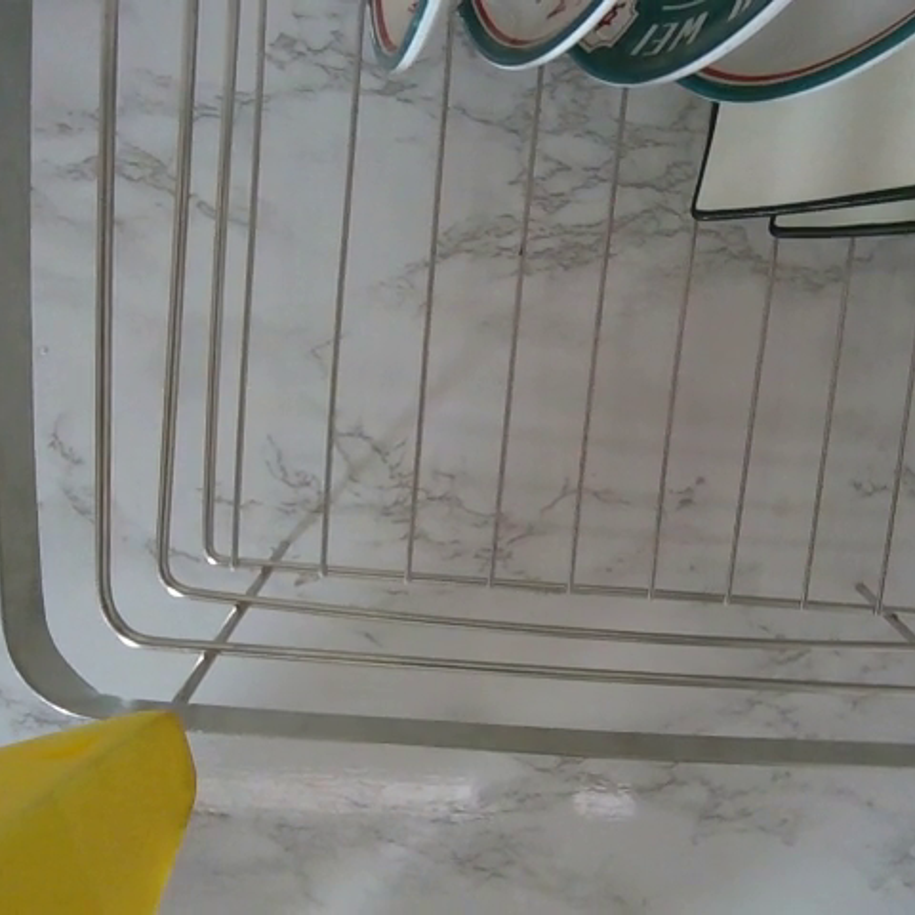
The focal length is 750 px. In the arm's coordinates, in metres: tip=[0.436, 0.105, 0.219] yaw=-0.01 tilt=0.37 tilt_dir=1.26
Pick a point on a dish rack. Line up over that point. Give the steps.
Dish rack: pixel (664, 570)
Where the gripper would land: (505, 515)
Offset right in the image ≈ 0.064 m
Offset up in the image ≈ -0.024 m
Image right, in the arm's axes = (cos(yaw), sin(yaw)) = (cos(-0.01), sin(-0.01)) = (1.000, -0.010)
Image up, in the arm's axes = (-sin(yaw), cos(yaw)) = (0.010, 1.000)
Move = offset right * image right + offset up * image up = 0.064 * (1.000, -0.010) + (-0.024) * (0.010, 1.000) = (0.064, -0.025) m
Target = tip + move = (0.436, 0.105) + (0.064, -0.025) = (0.500, 0.080) m
Distance to move = sqrt(0.064^2 + (-0.025)^2) = 0.069 m
Lined up already (within 0.02 m)? 0.069 >= 0.02, so no
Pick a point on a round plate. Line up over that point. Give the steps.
Round plate: pixel (820, 42)
Where the gripper would land: (505, 515)
Offset right in the image ≈ 0.080 m
Offset up in the image ≈ 0.138 m
Image right, in the arm's axes = (cos(yaw), sin(yaw)) = (cos(-0.01), sin(-0.01)) = (1.000, -0.010)
Image up, in the arm's axes = (-sin(yaw), cos(yaw)) = (0.010, 1.000)
Move = offset right * image right + offset up * image up = 0.080 * (1.000, -0.010) + 0.138 * (0.010, 1.000) = (0.081, 0.137) m
Target = tip + move = (0.436, 0.105) + (0.081, 0.137) = (0.517, 0.242) m
Distance to move = sqrt(0.081^2 + 0.137^2) = 0.159 m
Lined up already (within 0.02 m)? 0.159 >= 0.02, so no
